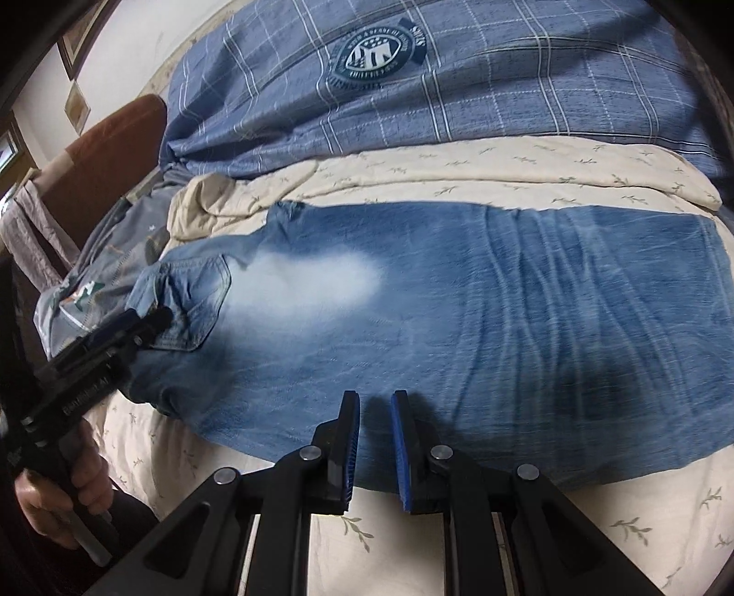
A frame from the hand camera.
> Less than 30 cm between the lens and the surface at (433, 313)?
yes
> Less than 51 cm between the lens and the surface at (173, 256)?
yes
> Less than 20 cm between the lens and the surface at (259, 145)?
no
> Less than 7 cm between the lens and the surface at (398, 295)?
no
> Less than 39 cm between the lens and the surface at (407, 308)?
yes
